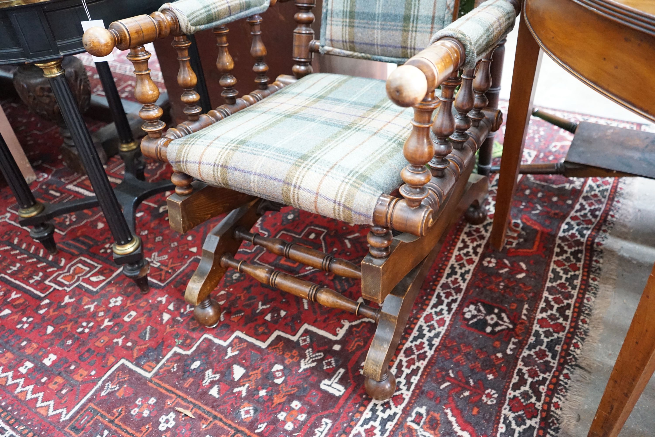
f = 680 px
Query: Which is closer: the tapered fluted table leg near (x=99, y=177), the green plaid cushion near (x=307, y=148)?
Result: The closer one is the green plaid cushion.
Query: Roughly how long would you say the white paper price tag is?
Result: 0.08m end to end.
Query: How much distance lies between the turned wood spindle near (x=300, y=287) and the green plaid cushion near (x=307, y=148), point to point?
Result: It's about 0.33m.
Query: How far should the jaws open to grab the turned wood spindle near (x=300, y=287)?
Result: The turned wood spindle near (x=300, y=287): about 0.03m.
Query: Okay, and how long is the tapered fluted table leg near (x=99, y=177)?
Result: I'd say 0.56m.
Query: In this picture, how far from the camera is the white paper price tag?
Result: It's about 1.33m away.
